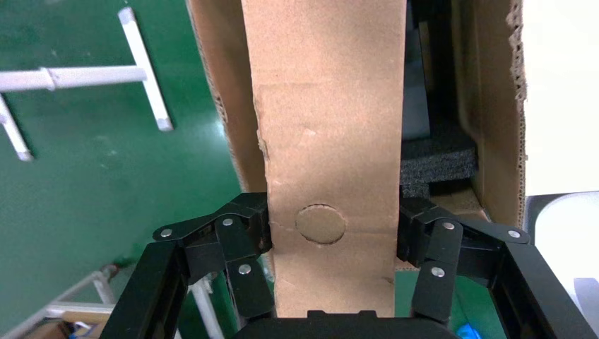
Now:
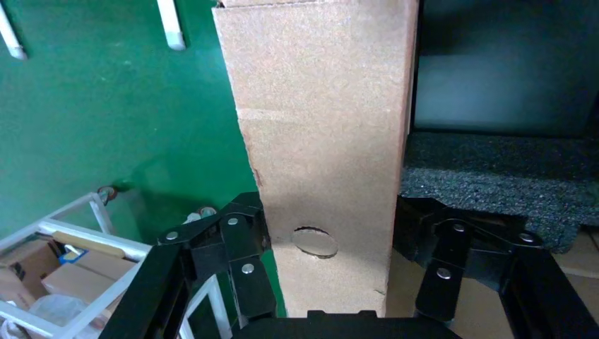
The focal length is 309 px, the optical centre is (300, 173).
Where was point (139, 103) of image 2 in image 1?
[135, 181]
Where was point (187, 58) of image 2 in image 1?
[175, 137]
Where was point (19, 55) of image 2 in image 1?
[27, 158]
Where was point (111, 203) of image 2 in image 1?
[114, 280]
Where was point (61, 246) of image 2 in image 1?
[71, 325]
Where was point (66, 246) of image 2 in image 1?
[76, 323]
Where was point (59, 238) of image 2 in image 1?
[69, 317]
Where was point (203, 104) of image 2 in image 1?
[191, 172]
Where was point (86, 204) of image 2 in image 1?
[90, 284]
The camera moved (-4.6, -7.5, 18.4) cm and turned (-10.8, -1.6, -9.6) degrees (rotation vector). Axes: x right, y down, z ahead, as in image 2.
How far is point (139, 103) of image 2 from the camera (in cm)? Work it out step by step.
Match in image 1: (135, 181)
Lens distortion: small
Without the rotation = (135, 181) rotated by (10.8, 1.6, 9.6) degrees = (148, 96)
Disparity in x = 148 - 139 = 9 px, too small to triangulate
Estimated depth ≈ 136.2 cm
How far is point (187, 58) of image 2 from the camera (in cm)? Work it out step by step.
Match in image 1: (175, 137)
Lens distortion: small
Without the rotation = (175, 137) rotated by (10.8, 1.6, 9.6) degrees = (192, 56)
Disparity in x = 192 - 187 = 5 px, too small to triangulate
Estimated depth ≈ 115.8 cm
